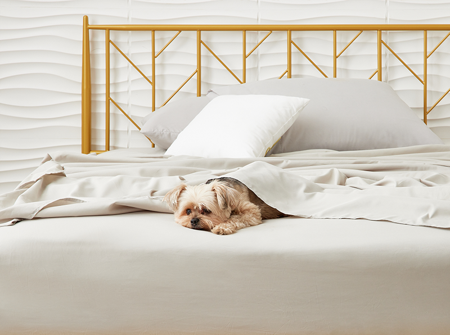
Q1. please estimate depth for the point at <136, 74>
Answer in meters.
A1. approximately 2.113m

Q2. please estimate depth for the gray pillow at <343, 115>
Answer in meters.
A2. approximately 1.726m

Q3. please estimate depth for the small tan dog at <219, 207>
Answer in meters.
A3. approximately 1.151m

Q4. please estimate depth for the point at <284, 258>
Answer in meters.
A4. approximately 1.022m

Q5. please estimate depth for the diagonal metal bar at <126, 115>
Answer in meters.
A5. approximately 2.104m

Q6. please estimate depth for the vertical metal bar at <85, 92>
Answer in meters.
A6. approximately 2.070m

